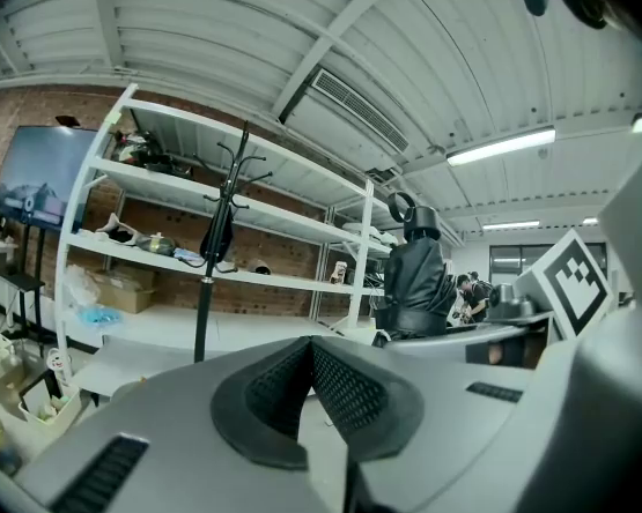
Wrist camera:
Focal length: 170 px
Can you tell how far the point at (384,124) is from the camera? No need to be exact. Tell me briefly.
I'd say 58 in.
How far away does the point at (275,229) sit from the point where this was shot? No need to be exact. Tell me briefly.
63 in from the camera.
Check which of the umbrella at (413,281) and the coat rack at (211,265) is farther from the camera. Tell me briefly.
The coat rack is more distant.
